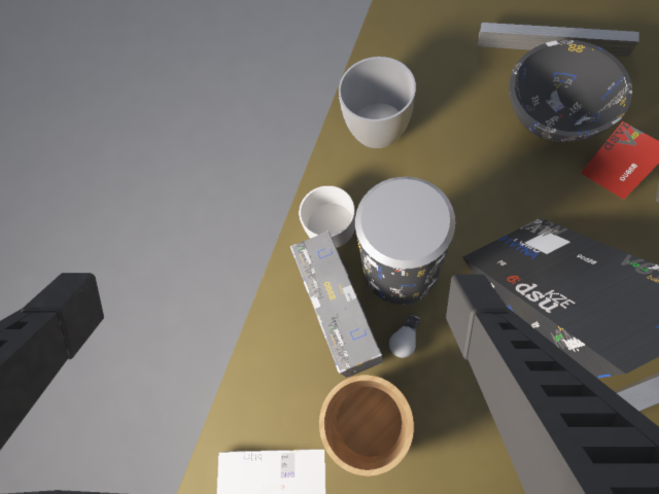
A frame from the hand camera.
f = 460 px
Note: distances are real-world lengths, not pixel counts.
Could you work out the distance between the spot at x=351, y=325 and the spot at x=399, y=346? 60 millimetres.
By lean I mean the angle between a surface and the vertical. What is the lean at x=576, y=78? 34°.
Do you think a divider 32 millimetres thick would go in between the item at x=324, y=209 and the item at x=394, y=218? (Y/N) N.
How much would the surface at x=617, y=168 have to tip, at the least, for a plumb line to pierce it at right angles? 61°.
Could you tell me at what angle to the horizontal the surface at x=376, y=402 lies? 0°.
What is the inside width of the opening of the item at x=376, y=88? 65 millimetres.
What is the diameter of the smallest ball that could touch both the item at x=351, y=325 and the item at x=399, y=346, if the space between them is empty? 10 millimetres.
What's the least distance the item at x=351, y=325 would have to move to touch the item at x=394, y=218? 15 millimetres.
